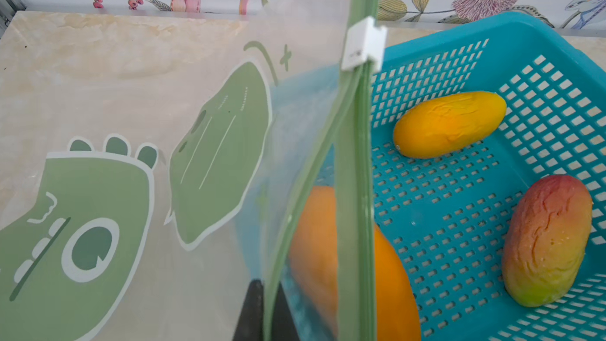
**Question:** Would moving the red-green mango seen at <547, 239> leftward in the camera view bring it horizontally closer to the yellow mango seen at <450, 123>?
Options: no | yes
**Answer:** yes

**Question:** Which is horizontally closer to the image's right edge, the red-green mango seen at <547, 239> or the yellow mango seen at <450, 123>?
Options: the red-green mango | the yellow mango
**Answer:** the red-green mango

